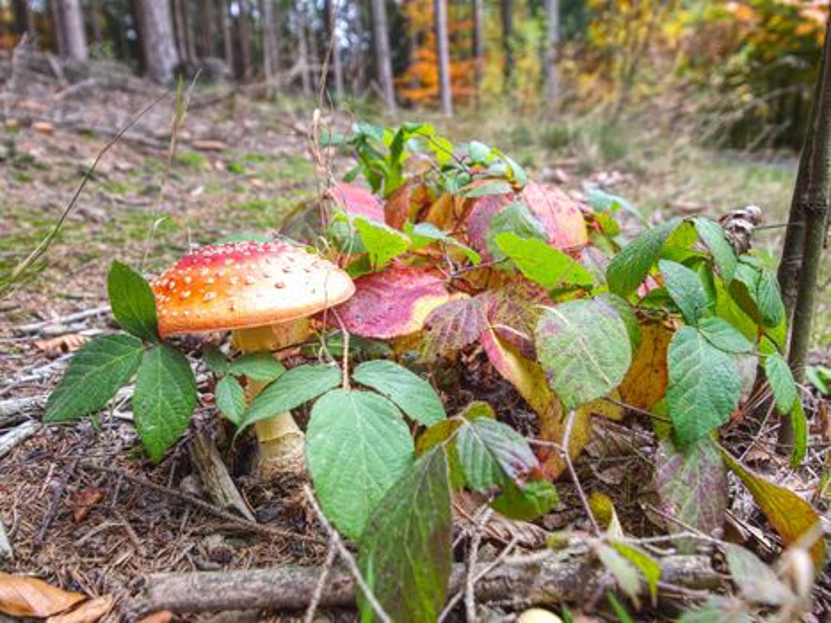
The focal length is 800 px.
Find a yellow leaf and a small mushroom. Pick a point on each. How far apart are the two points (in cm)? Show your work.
Yellow leaf: pixel (538, 403), depth: about 39.5 cm
Small mushroom: pixel (253, 314), depth: about 38.5 cm
Difference across the image: about 14.5 cm
Depth difference = 39.5 - 38.5 = 1.0 cm
Total distance = sqrt(difference across the image^2 + depth difference^2) = sqrt(14.5^2 + 1.0^2) = 14.5 cm
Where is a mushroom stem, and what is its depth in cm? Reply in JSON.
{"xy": [280, 424], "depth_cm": 43.6}
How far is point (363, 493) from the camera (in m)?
0.321
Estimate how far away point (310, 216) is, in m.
0.572
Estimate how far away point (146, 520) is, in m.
0.419
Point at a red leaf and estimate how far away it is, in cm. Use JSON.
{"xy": [392, 303], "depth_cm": 41.4}
